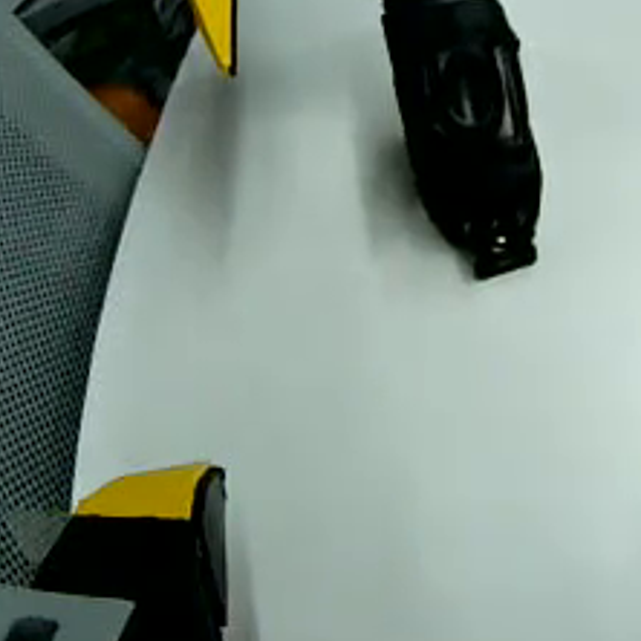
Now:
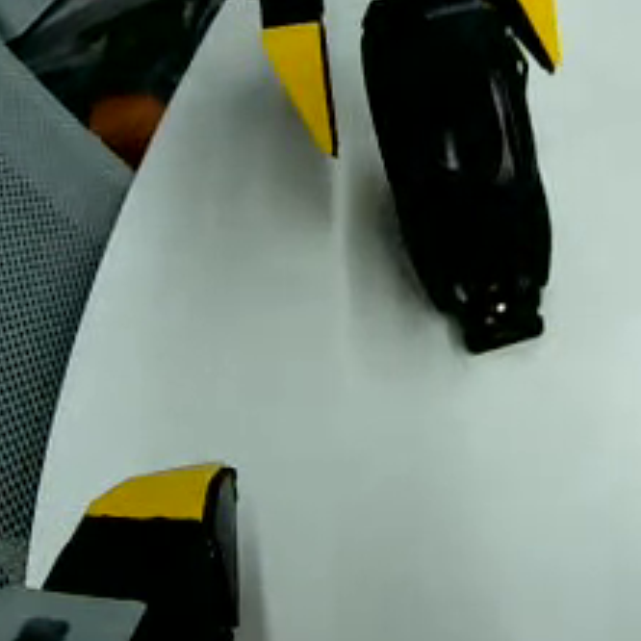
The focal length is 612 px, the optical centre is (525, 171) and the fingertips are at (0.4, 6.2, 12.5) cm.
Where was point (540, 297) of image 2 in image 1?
[534, 232]
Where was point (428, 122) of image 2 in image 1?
[441, 87]
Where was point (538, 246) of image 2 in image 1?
[531, 190]
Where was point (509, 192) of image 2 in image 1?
[508, 145]
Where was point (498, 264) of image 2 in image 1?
[499, 203]
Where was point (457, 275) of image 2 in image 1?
[464, 215]
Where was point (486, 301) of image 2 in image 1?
[490, 235]
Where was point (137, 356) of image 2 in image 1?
[163, 320]
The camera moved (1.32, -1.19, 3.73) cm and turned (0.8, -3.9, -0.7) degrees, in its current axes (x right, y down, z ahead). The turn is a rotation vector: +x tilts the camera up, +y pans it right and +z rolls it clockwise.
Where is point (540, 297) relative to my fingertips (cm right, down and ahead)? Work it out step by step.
Match in image 1: (534, 232)
Lens distortion: small
With the camera's turn undone = (534, 232) rotated by (-0.8, 3.9, 0.7) degrees = (575, 241)
Disparity in y = 241 - 297 = -56 px
Pixels from centre = 241 - 171 = 70 px
Depth = (focal length * move down - pixels from centre * move ahead) / disparity = (612 * (-1.19) - 70 * 3.73) / (-56) = (-728.28 - 261.1) / (-56) = -989.38 / (-56) = 17.7 cm
Right of the camera = (x - centre x) * depth / focal length = (540 - 525) * 17.7 / 612 = 0.4 cm
Down from the camera = (y - centre y) * depth / focal length = (297 - 171) * 17.7 / 612 = 3.6 cm
Offset = (right, down, depth) - fingertips = (0.4, 3.6, 17.7) - (0.4, 6.2, 12.5) = (0.0, -2.6, 5.2) cm
Between the fingers? no
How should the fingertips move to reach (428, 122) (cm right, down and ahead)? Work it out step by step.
Match in image 1: (441, 87)
Lens distortion: small
With the camera's turn undone = (441, 87) rotated by (-0.8, 3.9, 0.7) degrees = (484, 95)
Disparity in x = 484 - 428 = 56 px
Pixels from centre = 484 - 525 = -41 px
Depth = (focal length * move right - pixels from centre * move ahead) / disparity = (612 * 1.32 - (-41) * 3.73) / 56 = (807.84 - (-152.93)) / 56 = 960.77 / 56 = 17.2 cm
Right of the camera = (x - centre x) * depth / focal length = (428 - 525) * 17.2 / 612 = -2.7 cm
Down from the camera = (y - centre y) * depth / focal length = (122 - 171) * 17.2 / 612 = -1.4 cm
Offset = (right, down, depth) - fingertips = (-2.7, -1.4, 17.2) - (0.4, 6.2, 12.5) = (-3.1, -7.6, 4.7) cm
Between the fingers? no
